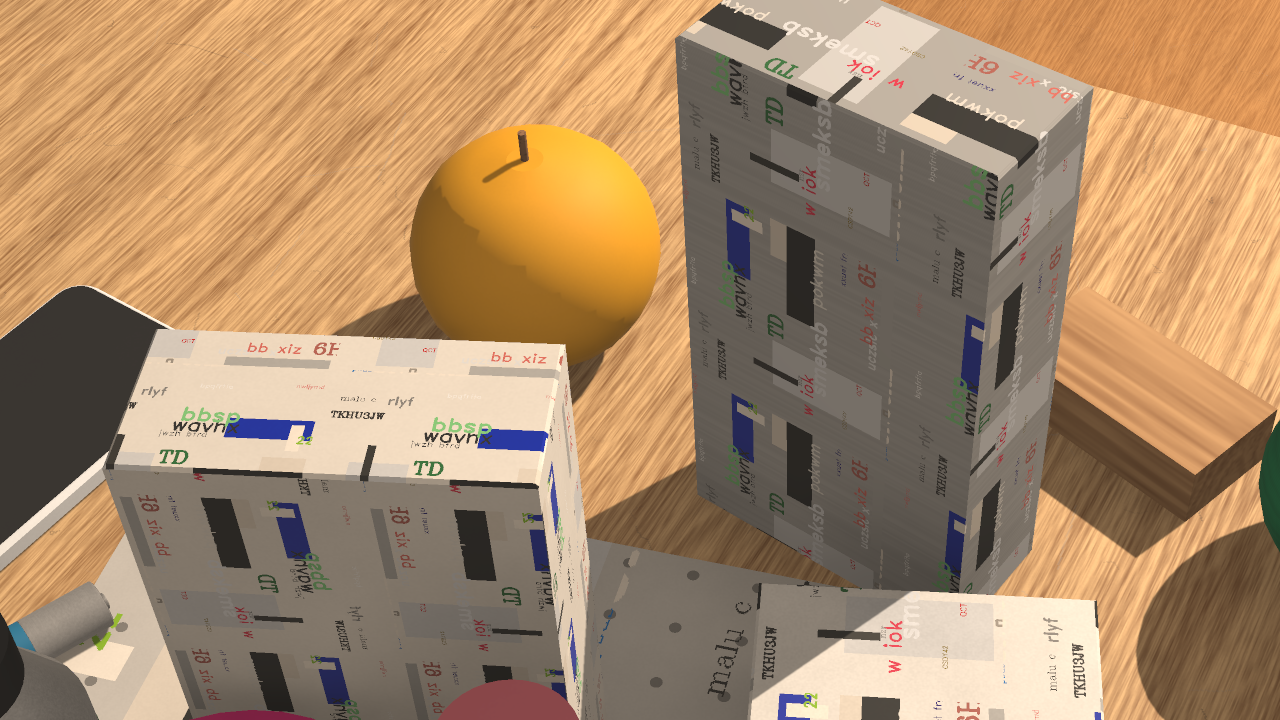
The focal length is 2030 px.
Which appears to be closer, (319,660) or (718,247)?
(319,660)

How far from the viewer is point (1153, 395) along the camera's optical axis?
0.59 metres

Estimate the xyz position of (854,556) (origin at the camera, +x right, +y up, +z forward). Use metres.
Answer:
(0.060, -0.055, 0.568)

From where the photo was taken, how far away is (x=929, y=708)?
501mm

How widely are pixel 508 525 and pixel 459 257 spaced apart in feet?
0.68

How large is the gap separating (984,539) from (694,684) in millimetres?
88

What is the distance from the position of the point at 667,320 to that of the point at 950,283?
0.20 meters

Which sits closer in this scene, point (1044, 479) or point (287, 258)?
point (1044, 479)

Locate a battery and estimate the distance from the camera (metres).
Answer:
[64, 622], 0.566 metres

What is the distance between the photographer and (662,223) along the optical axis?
690mm

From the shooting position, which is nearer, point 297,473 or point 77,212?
point 297,473

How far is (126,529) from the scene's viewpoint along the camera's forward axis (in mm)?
419

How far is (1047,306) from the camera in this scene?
503mm

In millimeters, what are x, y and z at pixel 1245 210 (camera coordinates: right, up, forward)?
(203, 50, 679)

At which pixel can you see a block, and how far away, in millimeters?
(1152, 407), 591 millimeters

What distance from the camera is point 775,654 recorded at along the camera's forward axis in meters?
0.52

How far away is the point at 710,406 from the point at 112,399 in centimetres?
19.5

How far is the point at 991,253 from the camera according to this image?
457 mm

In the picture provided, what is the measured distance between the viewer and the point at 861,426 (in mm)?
529
